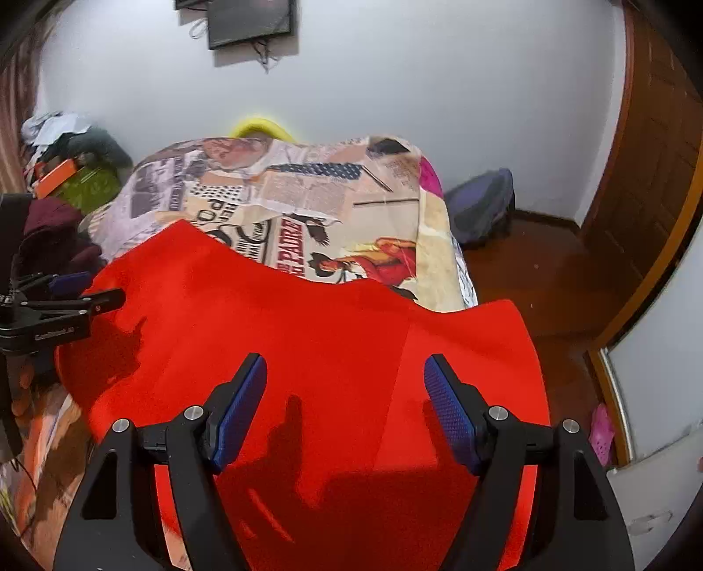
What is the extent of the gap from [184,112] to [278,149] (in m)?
1.006

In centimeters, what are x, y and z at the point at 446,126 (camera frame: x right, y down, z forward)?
(51.4, -82.3, 109.6)

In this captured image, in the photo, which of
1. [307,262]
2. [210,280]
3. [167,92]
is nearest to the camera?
[210,280]

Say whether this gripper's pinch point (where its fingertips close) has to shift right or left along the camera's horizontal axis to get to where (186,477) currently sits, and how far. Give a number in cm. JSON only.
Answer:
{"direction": "left", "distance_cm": 3.9}

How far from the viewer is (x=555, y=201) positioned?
132.9 centimetres

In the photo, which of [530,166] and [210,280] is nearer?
[210,280]

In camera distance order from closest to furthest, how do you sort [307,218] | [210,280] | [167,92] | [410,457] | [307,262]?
[410,457] → [210,280] → [307,262] → [307,218] → [167,92]

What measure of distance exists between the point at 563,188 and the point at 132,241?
2.133 m

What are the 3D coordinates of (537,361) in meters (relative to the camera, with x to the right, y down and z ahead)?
(0.169, 0.061, 0.185)

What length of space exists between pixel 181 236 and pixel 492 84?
1.462m

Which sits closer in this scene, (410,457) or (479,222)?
(410,457)

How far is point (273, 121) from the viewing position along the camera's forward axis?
1.100m

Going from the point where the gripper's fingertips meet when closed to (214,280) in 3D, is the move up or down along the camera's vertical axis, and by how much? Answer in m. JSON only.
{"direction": "up", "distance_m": 0.047}

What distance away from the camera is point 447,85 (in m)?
0.933

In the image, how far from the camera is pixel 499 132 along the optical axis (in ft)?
3.520

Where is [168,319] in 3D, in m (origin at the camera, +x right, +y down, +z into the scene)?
(-0.158, 0.025, 0.206)

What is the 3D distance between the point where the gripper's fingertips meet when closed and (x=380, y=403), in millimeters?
51

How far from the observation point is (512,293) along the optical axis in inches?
40.25

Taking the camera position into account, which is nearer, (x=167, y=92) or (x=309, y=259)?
(x=309, y=259)

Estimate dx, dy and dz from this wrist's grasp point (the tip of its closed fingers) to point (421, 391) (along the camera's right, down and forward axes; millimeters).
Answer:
(50, 29, 35)

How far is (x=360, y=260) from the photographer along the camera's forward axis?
411 millimetres

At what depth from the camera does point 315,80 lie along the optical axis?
955 mm

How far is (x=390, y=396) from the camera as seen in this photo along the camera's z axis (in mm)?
163

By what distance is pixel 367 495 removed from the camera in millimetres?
116

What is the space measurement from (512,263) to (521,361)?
1.200 m

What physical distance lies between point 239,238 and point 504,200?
119.7 centimetres

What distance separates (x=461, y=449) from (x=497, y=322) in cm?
19.3
